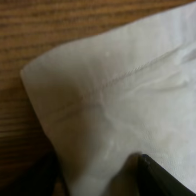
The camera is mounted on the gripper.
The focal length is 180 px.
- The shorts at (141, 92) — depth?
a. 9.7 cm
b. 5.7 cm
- a
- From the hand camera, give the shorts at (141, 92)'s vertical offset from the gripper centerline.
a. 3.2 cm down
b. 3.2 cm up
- b
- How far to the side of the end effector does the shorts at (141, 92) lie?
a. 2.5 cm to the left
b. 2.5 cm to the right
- b
